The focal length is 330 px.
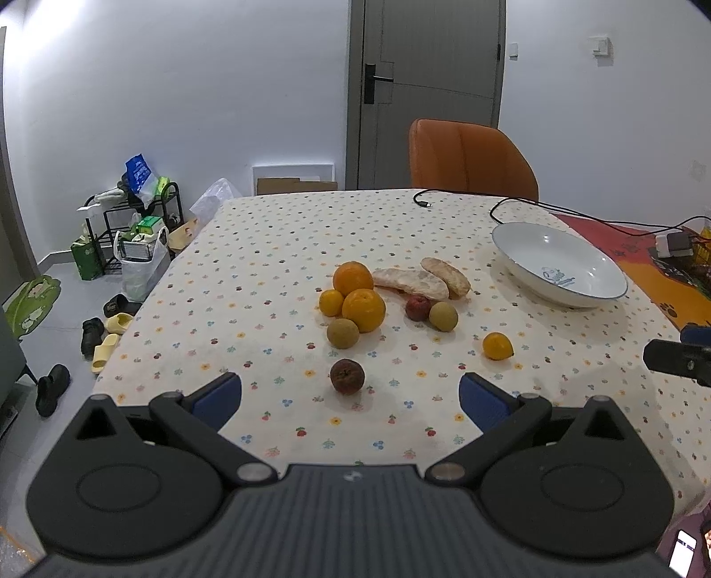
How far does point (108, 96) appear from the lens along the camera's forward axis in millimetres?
1315

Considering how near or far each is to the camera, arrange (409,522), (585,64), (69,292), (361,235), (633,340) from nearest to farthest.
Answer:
(409,522), (633,340), (361,235), (585,64), (69,292)

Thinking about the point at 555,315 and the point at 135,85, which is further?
the point at 135,85

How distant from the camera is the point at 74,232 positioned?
68.74 inches

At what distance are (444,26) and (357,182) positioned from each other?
1.103m

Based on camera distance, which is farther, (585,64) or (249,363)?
(585,64)

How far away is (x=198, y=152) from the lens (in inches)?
64.41

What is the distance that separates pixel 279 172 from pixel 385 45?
0.945 metres

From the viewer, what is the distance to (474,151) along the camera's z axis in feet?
2.774

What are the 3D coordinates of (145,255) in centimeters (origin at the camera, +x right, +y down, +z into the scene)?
(-109.4, -21.7, 149.0)

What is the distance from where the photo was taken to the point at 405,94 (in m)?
1.572

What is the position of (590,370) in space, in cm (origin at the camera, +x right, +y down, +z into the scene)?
(23.6, 7.2, 26.2)

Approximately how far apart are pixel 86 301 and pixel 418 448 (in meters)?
2.135

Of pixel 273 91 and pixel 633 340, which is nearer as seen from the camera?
pixel 633 340

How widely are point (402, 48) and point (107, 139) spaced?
1836 millimetres

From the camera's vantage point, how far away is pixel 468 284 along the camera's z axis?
13.72 inches

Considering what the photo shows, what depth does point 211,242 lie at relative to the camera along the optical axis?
45.9cm

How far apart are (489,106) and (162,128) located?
192.9cm

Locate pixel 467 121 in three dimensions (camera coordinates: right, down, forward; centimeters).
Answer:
(67.6, -103.6, 167.1)

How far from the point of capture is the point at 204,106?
4.897 ft

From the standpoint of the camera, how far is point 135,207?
62.85 inches

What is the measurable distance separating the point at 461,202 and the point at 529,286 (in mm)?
341

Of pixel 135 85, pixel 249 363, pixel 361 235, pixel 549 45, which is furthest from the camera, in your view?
pixel 135 85
